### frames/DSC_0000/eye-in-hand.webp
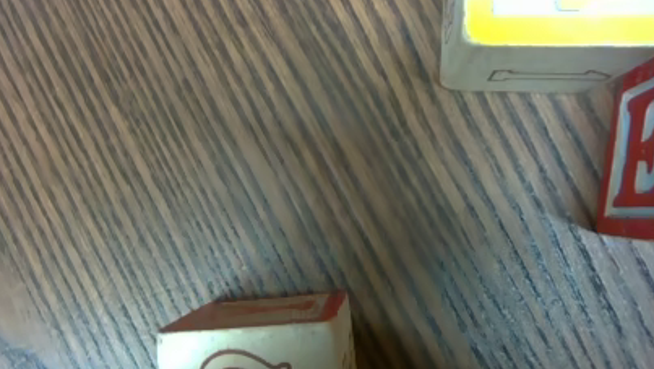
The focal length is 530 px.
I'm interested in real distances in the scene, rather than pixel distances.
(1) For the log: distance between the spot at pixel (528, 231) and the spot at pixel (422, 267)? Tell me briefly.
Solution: 21 millimeters
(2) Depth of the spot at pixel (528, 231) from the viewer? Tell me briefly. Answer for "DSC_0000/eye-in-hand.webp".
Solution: About 104 millimeters.
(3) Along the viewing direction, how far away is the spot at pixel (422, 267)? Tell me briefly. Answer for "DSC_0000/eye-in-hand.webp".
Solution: 106 millimeters.
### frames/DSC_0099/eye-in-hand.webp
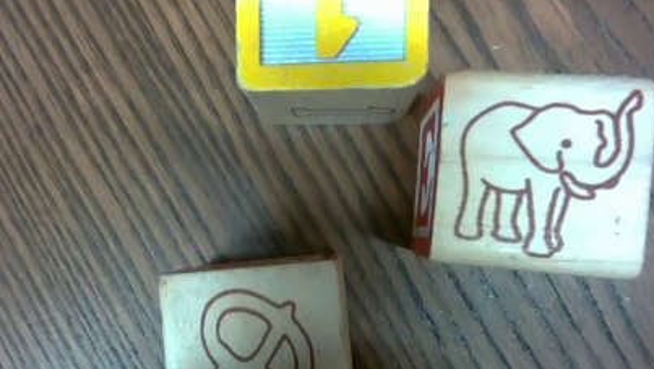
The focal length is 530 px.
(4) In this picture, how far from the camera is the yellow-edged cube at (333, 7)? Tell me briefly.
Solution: Estimated at 84 millimeters.
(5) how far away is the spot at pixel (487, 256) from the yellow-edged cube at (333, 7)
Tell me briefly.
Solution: Roughly 44 millimeters in a straight line.
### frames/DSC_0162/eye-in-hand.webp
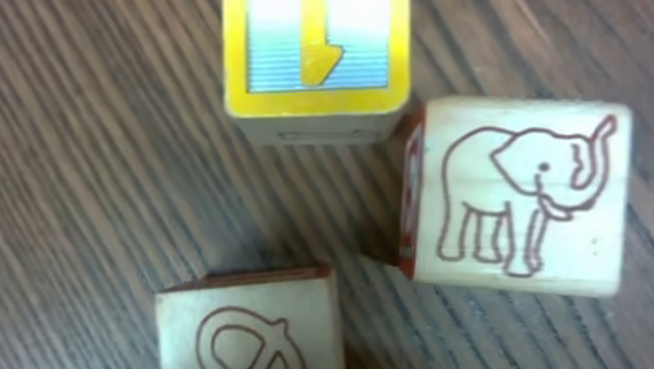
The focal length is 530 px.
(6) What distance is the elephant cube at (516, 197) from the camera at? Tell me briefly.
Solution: Depth: 82 millimeters.
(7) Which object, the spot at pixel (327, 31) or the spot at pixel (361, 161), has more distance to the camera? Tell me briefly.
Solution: The spot at pixel (361, 161) is further away.
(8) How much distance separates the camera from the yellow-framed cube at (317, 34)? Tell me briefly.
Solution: The camera is 86 millimeters from the yellow-framed cube at (317, 34).
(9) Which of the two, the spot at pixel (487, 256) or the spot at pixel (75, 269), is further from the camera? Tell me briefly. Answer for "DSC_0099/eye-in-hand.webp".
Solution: The spot at pixel (75, 269) is further away.
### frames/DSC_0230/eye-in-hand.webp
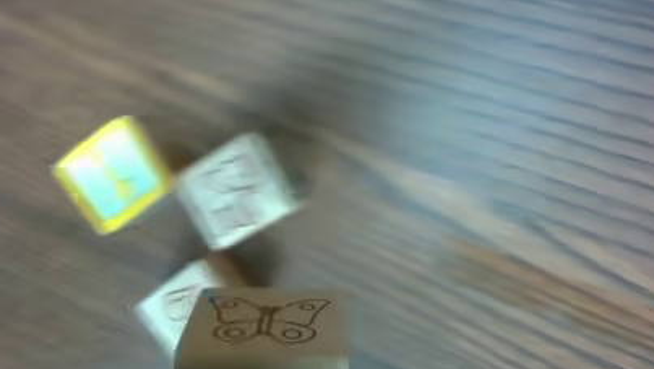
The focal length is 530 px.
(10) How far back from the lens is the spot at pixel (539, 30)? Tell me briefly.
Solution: Its depth is about 193 millimeters.
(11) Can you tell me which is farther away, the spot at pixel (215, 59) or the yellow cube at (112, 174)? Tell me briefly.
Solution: The spot at pixel (215, 59) sits farther back.
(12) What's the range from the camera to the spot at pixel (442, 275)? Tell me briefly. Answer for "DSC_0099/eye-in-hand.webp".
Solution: I'd estimate 109 millimeters.
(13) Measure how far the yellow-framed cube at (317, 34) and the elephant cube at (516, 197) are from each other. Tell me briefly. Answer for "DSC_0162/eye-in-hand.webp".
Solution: roughly 40 millimeters
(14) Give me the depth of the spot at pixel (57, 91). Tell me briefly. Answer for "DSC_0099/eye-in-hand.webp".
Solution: 115 millimeters, roughly.
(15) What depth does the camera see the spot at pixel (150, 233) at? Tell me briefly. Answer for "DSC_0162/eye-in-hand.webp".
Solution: I'd estimate 114 millimeters.
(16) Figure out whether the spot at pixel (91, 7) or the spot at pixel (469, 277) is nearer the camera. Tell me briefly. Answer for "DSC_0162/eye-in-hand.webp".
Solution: The spot at pixel (469, 277), it seems.
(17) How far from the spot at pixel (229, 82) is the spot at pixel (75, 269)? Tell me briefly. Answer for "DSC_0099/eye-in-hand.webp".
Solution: About 54 millimeters.
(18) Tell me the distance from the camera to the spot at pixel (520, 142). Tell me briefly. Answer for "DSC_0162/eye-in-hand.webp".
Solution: Its depth is about 83 millimeters.
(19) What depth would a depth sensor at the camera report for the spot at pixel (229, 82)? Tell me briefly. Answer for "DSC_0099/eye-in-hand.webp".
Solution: It's 114 millimeters away.
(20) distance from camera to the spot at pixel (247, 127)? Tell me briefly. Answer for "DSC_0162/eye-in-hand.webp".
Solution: Its depth is about 92 millimeters.
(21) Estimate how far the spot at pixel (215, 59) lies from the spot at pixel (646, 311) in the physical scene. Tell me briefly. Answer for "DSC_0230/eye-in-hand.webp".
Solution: It's about 184 millimeters.
